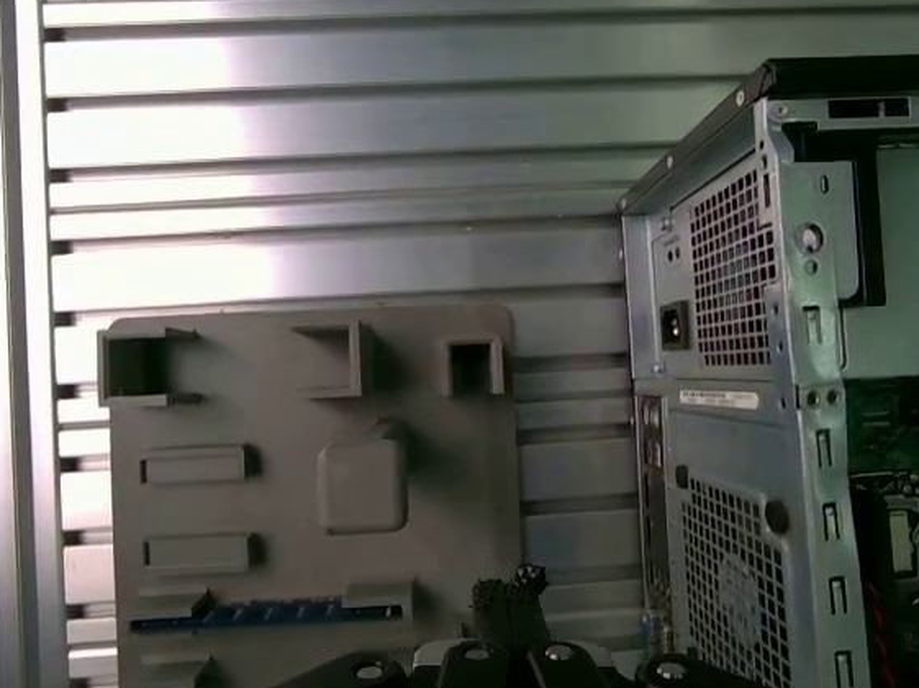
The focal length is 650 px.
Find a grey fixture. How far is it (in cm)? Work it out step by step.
Pixel: (434, 510)
Opposite edges: (112, 514), (519, 488)
Span in pixels = sqrt((519 - 112)^2 + (514 - 488)^2) = 408 px
Actual span ≈ 21.9 cm
Distance = focal length * actual span / span in pixels = 650 * 21.9 / 408 = 34.9 cm
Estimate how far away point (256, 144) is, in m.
0.362
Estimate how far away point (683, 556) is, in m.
0.294
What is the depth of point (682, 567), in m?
0.296
